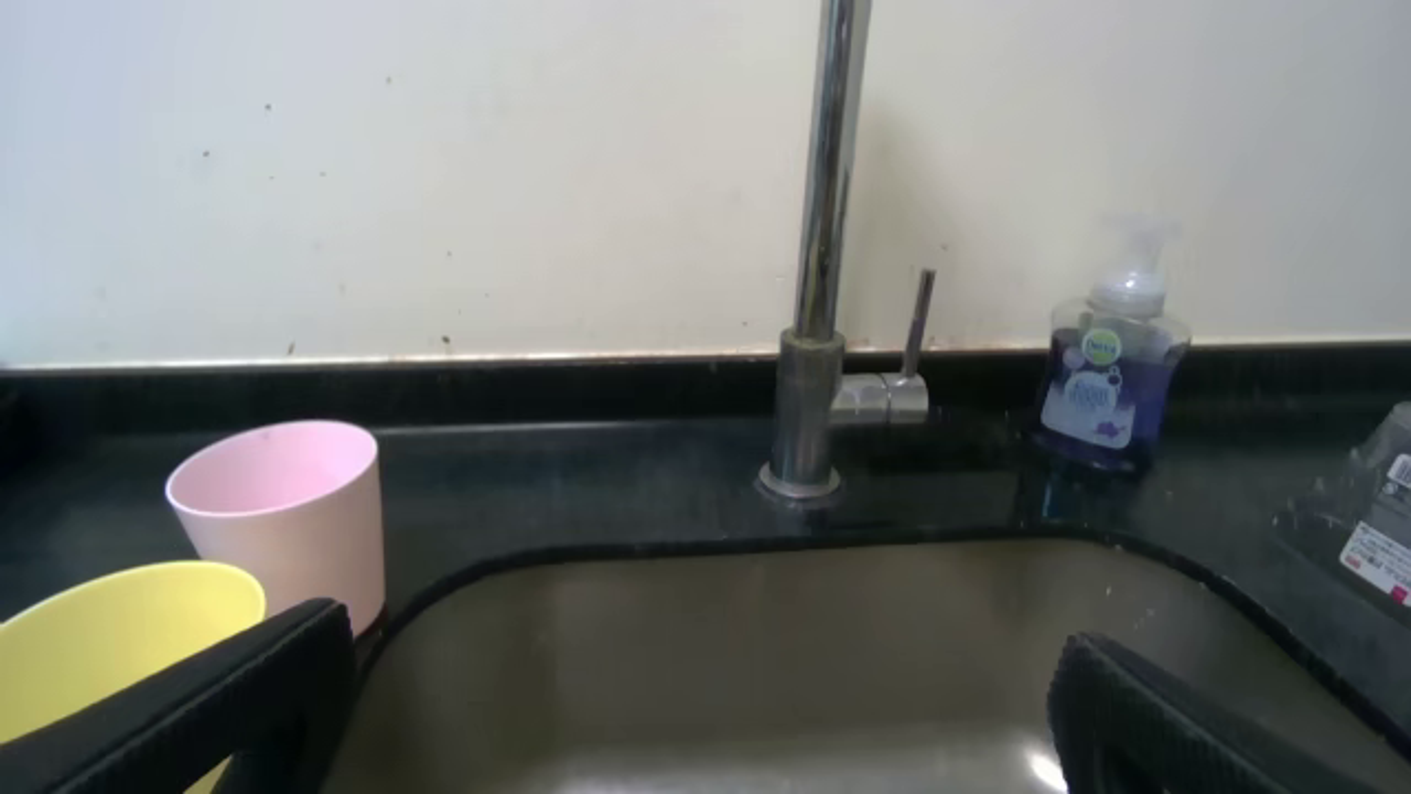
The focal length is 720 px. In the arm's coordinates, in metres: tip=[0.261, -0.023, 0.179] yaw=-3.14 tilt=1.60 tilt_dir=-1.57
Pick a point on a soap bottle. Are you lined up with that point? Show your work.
Soap bottle: at (1118, 345)
Spot straight below the gripper: below the image
Offset right in the image ≈ 0.252 m
Offset up in the image ≈ 0.351 m
Image right, in the arm's axes = (cos(yaw), sin(yaw)) = (cos(-3.14), sin(-3.14)) = (-1.000, -0.002)
Image up, in the arm's axes = (-sin(yaw), cos(yaw)) = (0.002, -1.000)
Move = offset right · image right + offset up · image up = 0.252 · (-1.000, -0.002) + 0.351 · (0.002, -1.000) = (-0.251, -0.352) m
Goal = tip + move = (0.261, -0.023) + (-0.251, -0.352) = (0.010, -0.375) m
Distance to move = √((-0.251)² + (-0.352)²) = 0.432 m
Lined up (within 0.02 m)? 0.432 ≥ 0.02, so no
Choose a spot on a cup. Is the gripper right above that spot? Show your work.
Cup: at (267, 530)
Spot straight below the gripper: below the image
Offset right in the image ≈ -0.169 m
Offset up in the image ≈ 0.142 m
Image right, in the arm's axes = (cos(yaw), sin(yaw)) = (cos(-3.14), sin(-3.14)) = (-1.000, -0.002)
Image up, in the arm's axes = (-sin(yaw), cos(yaw)) = (0.002, -1.000)
Move = offset right · image right + offset up · image up = -0.169 · (-1.000, -0.002) + 0.142 · (0.002, -1.000) = (0.169, -0.142) m
Goal = tip + move = (0.261, -0.023) + (0.169, -0.142) = (0.430, -0.165) m
Distance to move = √(0.169² + (-0.142)²) = 0.221 m
Lined up (within 0.02 m)? 0.221 ≥ 0.02, so no
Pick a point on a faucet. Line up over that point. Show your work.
Faucet: at (821, 398)
Spot straight below the gripper: below the image
Offset right in the image ≈ 0.058 m
Offset up in the image ≈ 0.293 m
Image right, in the arm's axes = (cos(yaw), sin(yaw)) = (cos(-3.14), sin(-3.14)) = (-1.000, -0.002)
Image up, in the arm's axes = (-sin(yaw), cos(yaw)) = (0.002, -1.000)
Move = offset right · image right + offset up · image up = 0.058 · (-1.000, -0.002) + 0.293 · (0.002, -1.000) = (-0.057, -0.293) m
Goal = tip + move = (0.261, -0.023) + (-0.057, -0.293) = (0.204, -0.316) m
Distance to move = √((-0.057)² + (-0.293)²) = 0.298 m
Lined up before moving (within 0.02 m)? 0.298 ≥ 0.02, so no
